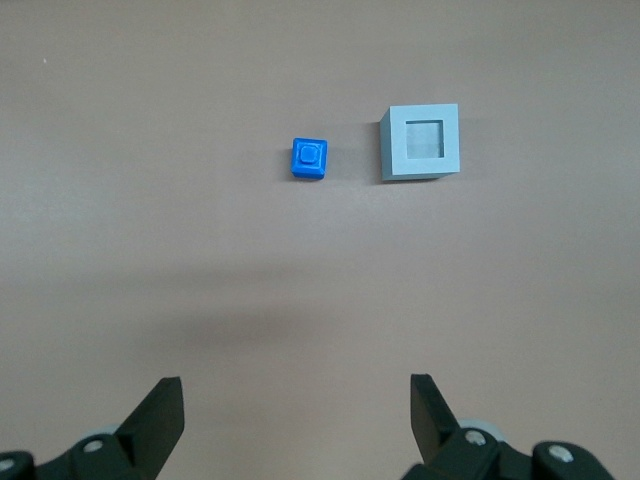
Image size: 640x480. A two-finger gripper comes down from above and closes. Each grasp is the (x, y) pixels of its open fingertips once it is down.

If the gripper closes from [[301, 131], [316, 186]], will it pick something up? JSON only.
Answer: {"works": true}

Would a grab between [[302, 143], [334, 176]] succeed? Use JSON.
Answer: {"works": false, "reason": "finger_hits_object"}

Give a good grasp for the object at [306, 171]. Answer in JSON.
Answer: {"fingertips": [[285, 157], [332, 161]]}

